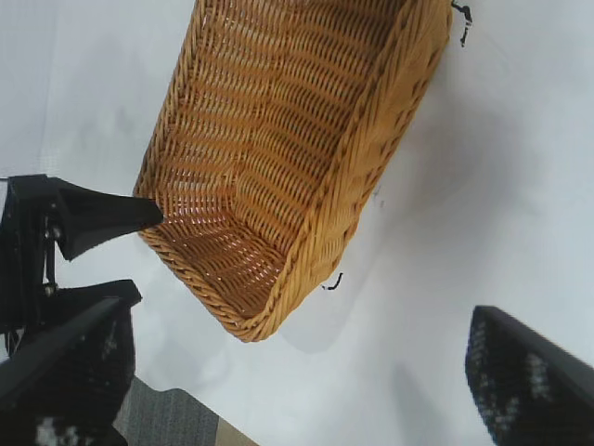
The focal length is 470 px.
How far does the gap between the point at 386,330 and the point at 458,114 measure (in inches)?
6.26

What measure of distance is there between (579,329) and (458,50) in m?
0.183

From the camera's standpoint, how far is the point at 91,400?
0.099 meters

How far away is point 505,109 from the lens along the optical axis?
29.2 cm

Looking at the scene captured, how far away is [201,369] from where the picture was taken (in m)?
0.479

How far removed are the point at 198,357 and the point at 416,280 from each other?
260 millimetres

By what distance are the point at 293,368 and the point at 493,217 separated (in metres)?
0.209

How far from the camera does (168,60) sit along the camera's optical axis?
0.503 metres

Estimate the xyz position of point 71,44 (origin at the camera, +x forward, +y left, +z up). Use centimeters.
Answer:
(64.3, 32.2, 23.8)

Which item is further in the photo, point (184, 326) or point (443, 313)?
point (184, 326)

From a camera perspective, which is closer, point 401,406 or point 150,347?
point 401,406

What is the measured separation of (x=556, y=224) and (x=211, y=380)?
0.344 m

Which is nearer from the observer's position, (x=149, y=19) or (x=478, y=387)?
(x=478, y=387)

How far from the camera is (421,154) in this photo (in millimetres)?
326

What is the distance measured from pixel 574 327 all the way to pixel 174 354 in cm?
38.5

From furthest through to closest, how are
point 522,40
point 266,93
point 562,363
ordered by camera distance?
1. point 266,93
2. point 522,40
3. point 562,363

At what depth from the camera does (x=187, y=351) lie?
49.4cm

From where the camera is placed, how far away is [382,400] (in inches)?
13.78

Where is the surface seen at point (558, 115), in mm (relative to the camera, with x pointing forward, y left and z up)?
(275, -144, 59)

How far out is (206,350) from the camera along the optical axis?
475mm

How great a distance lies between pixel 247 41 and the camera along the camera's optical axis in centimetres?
37.6

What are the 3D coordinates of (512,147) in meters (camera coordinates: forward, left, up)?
(0.290, -0.124, 0.043)

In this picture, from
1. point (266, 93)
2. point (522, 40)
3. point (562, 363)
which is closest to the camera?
point (562, 363)
